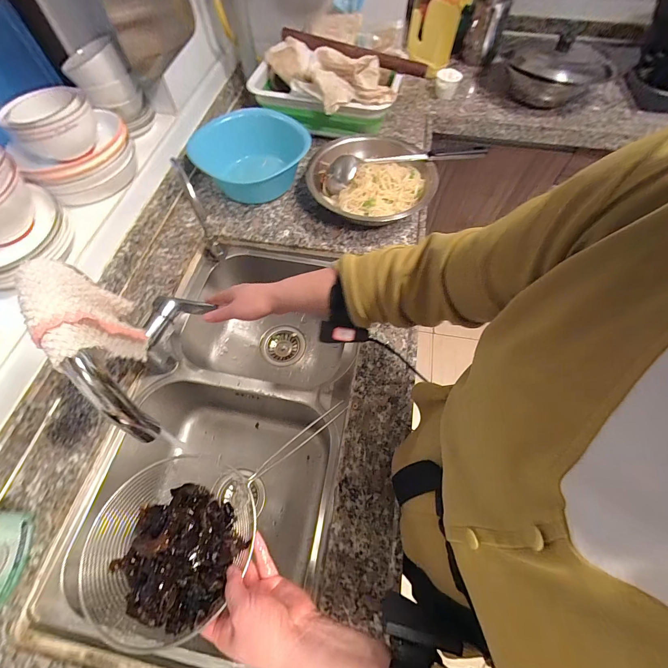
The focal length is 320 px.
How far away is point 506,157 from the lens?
3.309 ft

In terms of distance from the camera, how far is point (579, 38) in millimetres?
1246

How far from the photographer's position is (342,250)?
0.703m

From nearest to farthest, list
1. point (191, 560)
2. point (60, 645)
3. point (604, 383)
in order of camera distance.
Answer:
1. point (604, 383)
2. point (191, 560)
3. point (60, 645)

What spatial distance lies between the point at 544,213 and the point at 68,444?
67.5 centimetres

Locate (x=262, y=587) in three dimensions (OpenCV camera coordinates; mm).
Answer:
(-78, 278, 351)

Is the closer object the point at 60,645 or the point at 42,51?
the point at 60,645

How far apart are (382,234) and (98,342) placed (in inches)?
23.06

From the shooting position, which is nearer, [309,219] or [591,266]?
[591,266]

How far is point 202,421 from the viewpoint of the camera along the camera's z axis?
0.707m

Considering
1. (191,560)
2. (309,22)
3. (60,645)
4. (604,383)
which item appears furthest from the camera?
(309,22)

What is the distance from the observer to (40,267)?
0.913ft

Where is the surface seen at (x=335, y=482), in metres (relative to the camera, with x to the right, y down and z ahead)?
(0.002, 0.230, 0.495)

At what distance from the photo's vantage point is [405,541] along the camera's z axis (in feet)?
1.334

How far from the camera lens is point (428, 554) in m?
0.345

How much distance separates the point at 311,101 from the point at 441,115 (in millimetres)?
448

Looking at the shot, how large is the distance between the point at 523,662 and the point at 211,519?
1.078 ft

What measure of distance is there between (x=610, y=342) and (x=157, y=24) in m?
1.257

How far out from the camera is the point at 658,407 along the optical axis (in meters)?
0.160

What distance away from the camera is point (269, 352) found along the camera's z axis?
2.657 ft

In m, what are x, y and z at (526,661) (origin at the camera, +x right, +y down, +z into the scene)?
(0.109, 0.186, 0.182)

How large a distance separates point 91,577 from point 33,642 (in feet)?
0.585

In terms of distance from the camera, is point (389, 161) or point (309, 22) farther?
point (309, 22)
